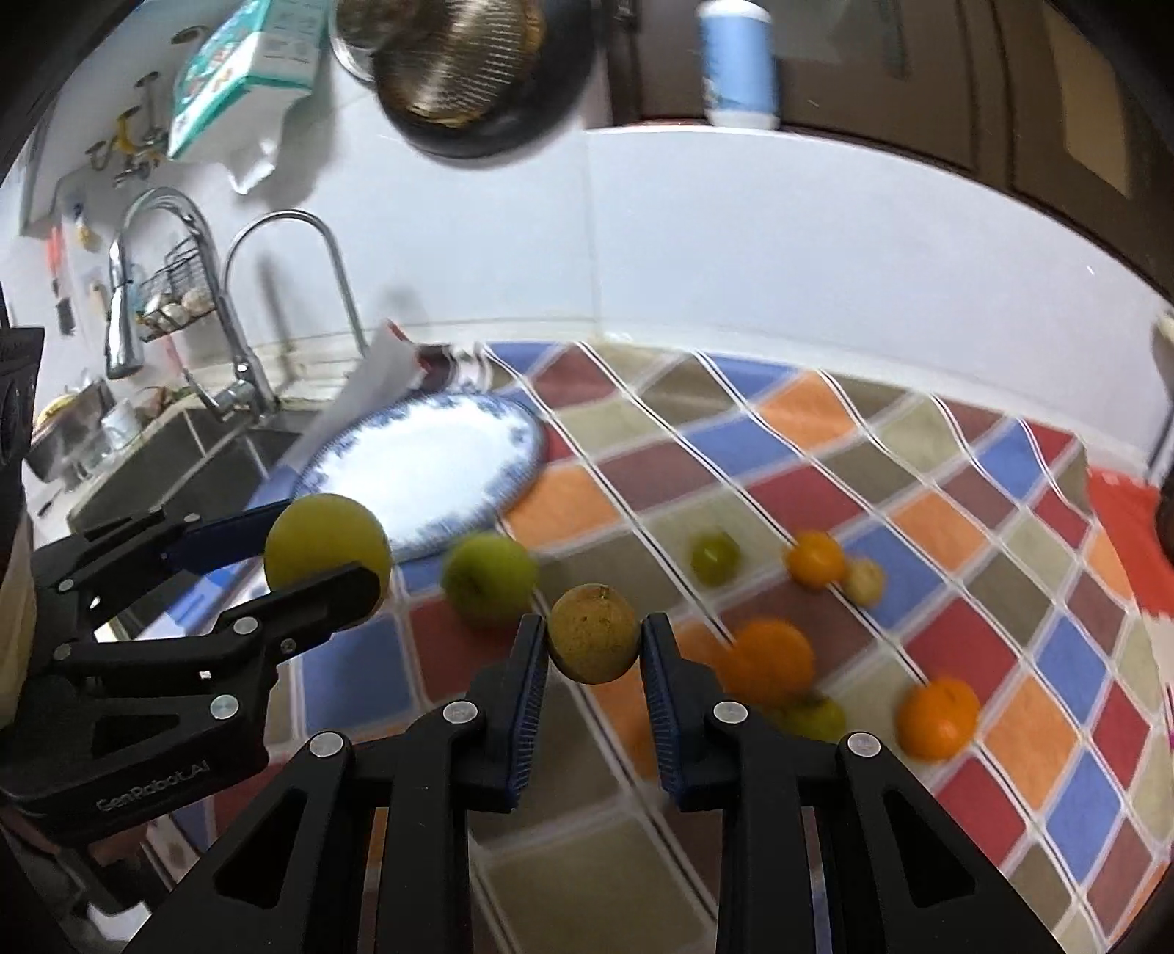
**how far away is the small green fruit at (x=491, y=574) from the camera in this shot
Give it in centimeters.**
Looks like 20.8 centimeters.

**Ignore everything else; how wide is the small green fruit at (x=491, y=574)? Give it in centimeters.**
I'd say 4.5 centimeters.

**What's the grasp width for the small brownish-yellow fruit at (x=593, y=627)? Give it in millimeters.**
About 23 millimeters, judging by the image.

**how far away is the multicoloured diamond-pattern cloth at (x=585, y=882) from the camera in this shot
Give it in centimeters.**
13.2 centimeters, roughly.

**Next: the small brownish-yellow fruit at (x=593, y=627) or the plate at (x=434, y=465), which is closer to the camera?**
Pretty sure it's the small brownish-yellow fruit.

